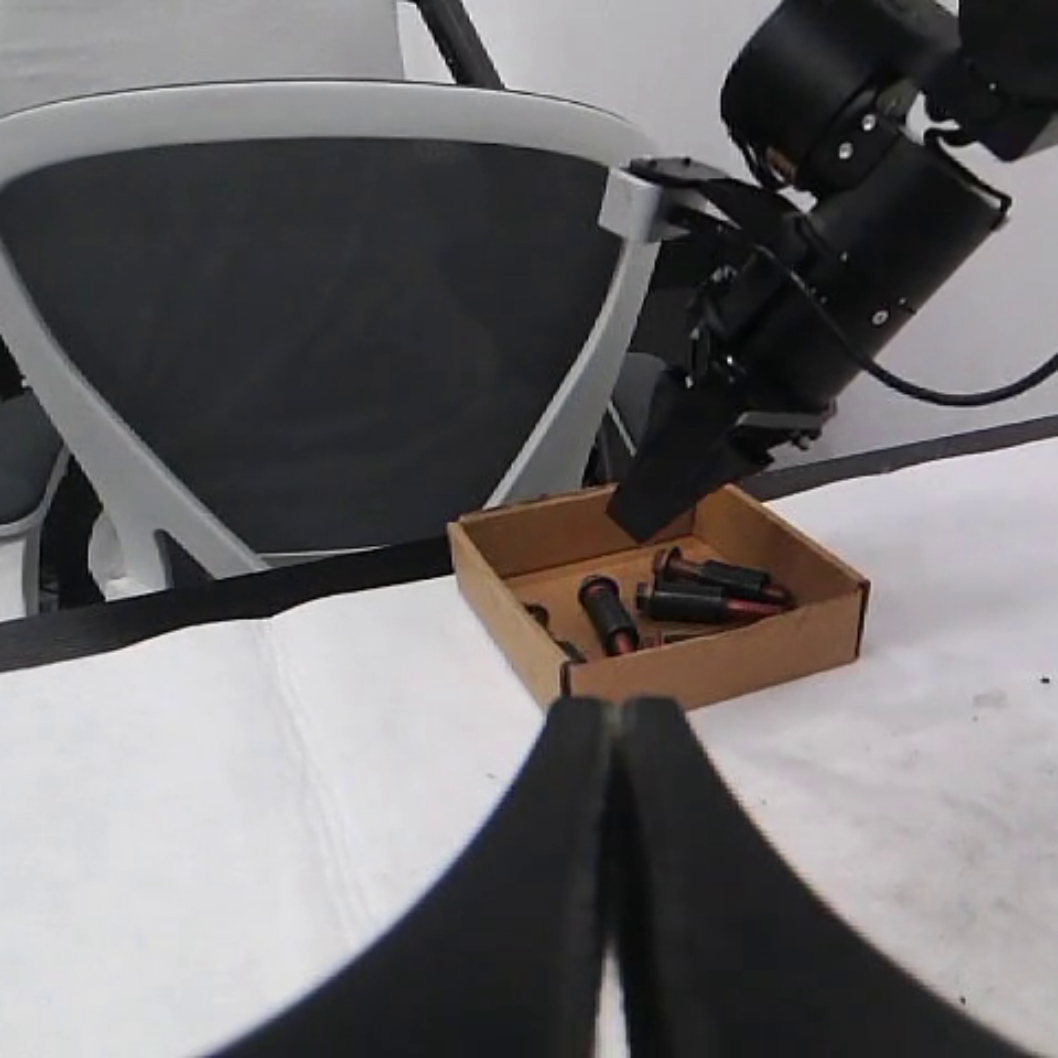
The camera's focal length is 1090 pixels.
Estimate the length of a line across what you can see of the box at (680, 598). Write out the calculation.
Actual size ≈ 18.9 cm
Endpoints: (471, 602), (868, 595)
Size in the image = √((868 - 471)² + (602 - 595)²) = 397 px
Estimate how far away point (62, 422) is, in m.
0.80
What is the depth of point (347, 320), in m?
0.79
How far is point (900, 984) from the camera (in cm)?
6.7
